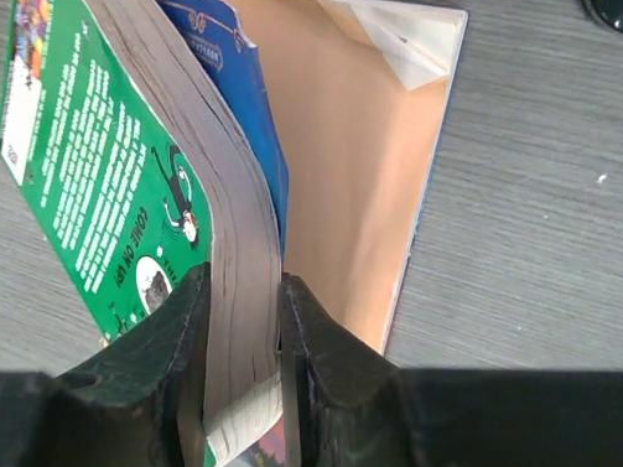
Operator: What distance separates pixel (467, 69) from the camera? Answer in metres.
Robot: approximately 0.212 metres
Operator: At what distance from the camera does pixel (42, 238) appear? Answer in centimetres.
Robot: approximately 30.1 centimetres
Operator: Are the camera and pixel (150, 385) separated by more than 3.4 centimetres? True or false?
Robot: true
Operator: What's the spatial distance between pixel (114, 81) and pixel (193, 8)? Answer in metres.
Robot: approximately 0.036 metres
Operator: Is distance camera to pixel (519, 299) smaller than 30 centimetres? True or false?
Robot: true
